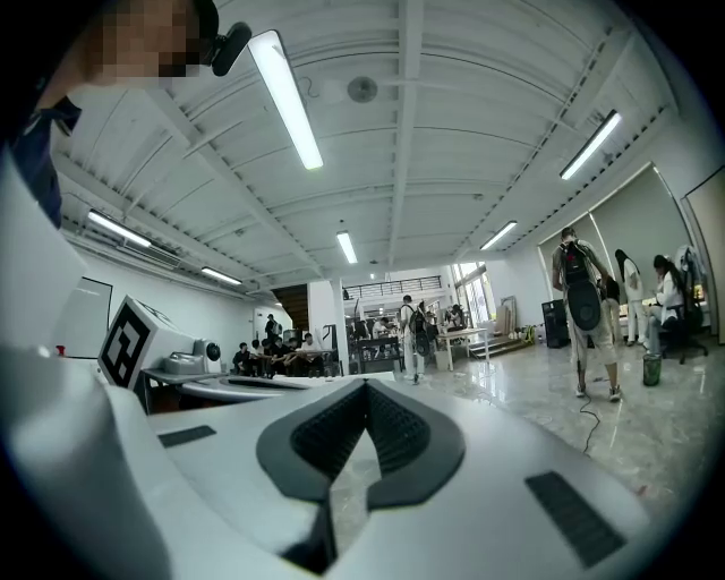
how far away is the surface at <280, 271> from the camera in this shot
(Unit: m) 4.250 m
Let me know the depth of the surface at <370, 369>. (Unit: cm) 429.4 cm
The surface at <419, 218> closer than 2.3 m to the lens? Nope
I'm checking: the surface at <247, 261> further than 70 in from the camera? Yep
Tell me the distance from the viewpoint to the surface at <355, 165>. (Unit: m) 1.810 m
